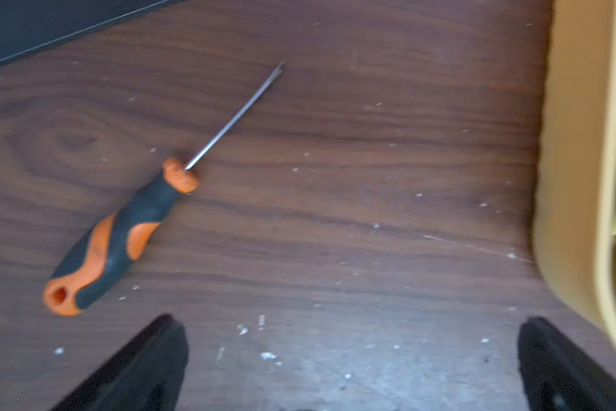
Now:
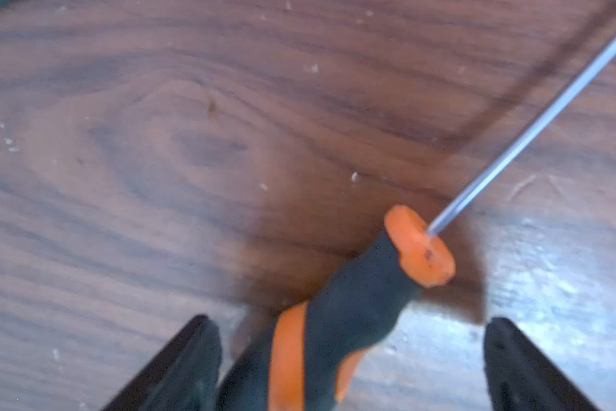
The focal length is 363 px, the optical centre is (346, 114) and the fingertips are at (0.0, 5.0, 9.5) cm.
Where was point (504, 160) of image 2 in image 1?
[223, 135]
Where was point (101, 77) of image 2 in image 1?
[17, 110]
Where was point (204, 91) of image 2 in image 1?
[74, 113]
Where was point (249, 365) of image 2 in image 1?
[79, 244]
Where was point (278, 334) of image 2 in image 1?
[101, 224]
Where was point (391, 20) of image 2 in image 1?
[168, 77]
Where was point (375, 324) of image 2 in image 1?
[150, 209]
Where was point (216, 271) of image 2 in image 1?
[74, 213]
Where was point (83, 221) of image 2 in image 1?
out of view
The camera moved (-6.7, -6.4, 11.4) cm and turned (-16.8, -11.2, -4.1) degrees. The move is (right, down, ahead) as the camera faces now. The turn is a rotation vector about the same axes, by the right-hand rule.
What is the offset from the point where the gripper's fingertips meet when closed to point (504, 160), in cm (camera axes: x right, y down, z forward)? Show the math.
In image 1: (223, 135)
Lens distortion: small
With the camera's turn undone = (223, 135) rotated by (16.8, 11.2, 4.1) degrees = (299, 22)
Shift in x = 299 − 504 = -205 px
Pixels from centre = 299 − 346 = -47 px
Depth = (focal length × move right − pixels from centre × move ahead) / shift = (363 × (-6.7) − (-47) × 11.4) / (-205) = (-2432.1 − (-535.8)) / (-205) = -1896.3 / (-205) = 9.3 cm
Right of the camera = (x − centre x) × depth / focal length = (504 − 346) × 9.3 / 363 = 4.0 cm
Down from the camera = (y − centre y) × depth / focal length = (160 − 114) × 9.3 / 363 = 1.2 cm
From the fingertips = (right, down, depth) − fingertips = (4.0, 1.2, 9.3) − (0.0, 5.0, 9.5) = (4.0, -3.8, -0.2) cm
Between the fingers? no
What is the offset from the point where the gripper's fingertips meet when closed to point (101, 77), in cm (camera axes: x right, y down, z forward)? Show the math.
In image 1: (17, 110)
Lens distortion: small
With the camera's turn undone = (17, 110) rotated by (16.8, 11.2, 4.1) degrees = (120, -11)
Shift in y = -11 − 77 = -88 px
Pixels from centre = -11 − 114 = -125 px
Depth = (focal length × move down − pixels from centre × move ahead) / shift = (363 × (-6.4) − (-125) × 11.4) / (-88) = (-2323.2 − (-1425)) / (-88) = -898.2 / (-88) = 10.2 cm
Right of the camera = (x − centre x) × depth / focal length = (101 − 346) × 10.2 / 363 = -6.9 cm
Down from the camera = (y − centre y) × depth / focal length = (77 − 114) × 10.2 / 363 = -1.0 cm
From the fingertips = (right, down, depth) − fingertips = (-6.9, -1.0, 10.2) − (0.0, 5.0, 9.5) = (-6.9, -6.0, 0.7) cm
Between the fingers? no
